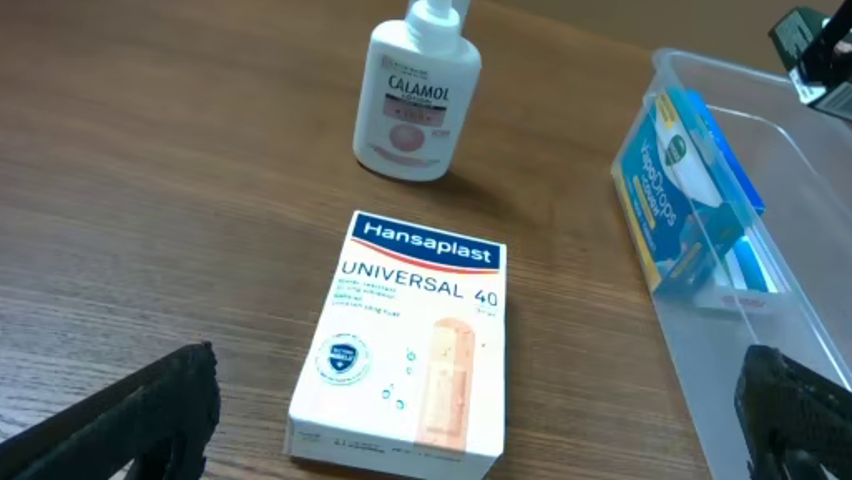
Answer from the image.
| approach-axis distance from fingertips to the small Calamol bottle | 215 millimetres |
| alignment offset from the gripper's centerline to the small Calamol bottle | 31 millimetres to the left, then 3 millimetres up |
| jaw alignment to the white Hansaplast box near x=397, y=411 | 31 millimetres to the left, then 95 millimetres down |
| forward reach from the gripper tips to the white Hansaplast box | 74 millimetres |
